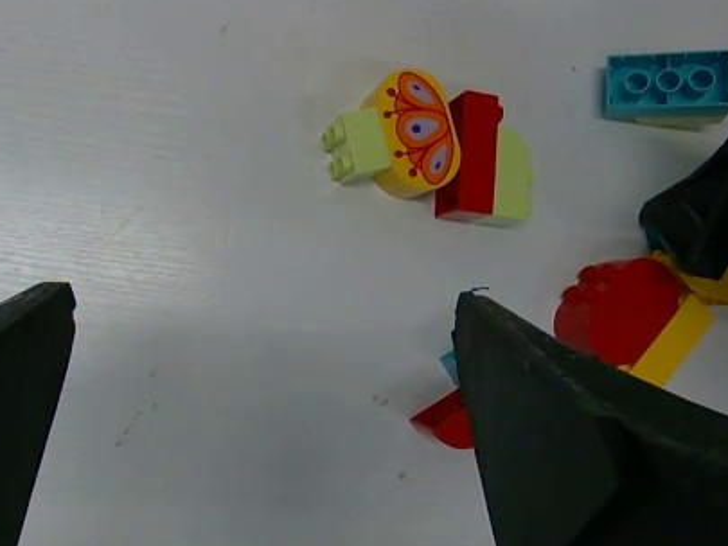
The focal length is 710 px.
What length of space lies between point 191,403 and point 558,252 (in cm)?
21.8

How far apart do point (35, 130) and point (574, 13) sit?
31.2 cm

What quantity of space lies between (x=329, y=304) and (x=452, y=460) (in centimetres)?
10.5

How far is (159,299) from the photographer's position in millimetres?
345

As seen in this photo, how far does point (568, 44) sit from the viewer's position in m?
0.420

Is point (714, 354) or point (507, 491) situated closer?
point (507, 491)

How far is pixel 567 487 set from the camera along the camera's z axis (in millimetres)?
94

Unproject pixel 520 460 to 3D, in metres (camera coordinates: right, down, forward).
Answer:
(0.023, 0.028, 0.112)

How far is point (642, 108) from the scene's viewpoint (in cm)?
40.4

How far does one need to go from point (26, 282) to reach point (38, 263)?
0.011 m

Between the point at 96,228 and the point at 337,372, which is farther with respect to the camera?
the point at 337,372

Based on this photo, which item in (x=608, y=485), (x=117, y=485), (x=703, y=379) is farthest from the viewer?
(x=703, y=379)

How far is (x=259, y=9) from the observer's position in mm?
366

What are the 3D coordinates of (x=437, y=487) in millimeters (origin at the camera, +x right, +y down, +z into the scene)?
(37, 112, 383)

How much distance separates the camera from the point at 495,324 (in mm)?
125

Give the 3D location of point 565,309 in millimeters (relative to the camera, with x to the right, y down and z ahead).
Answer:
(109, 19, 401)

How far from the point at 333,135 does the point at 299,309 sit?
0.091 m

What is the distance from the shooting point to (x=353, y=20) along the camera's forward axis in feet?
1.252

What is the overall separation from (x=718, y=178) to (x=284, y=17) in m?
0.235

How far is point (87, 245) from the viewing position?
13.21 inches

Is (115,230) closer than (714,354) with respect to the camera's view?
Yes

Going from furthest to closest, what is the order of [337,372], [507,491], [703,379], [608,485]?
[703,379] > [337,372] > [507,491] > [608,485]

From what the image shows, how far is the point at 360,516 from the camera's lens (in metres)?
0.370
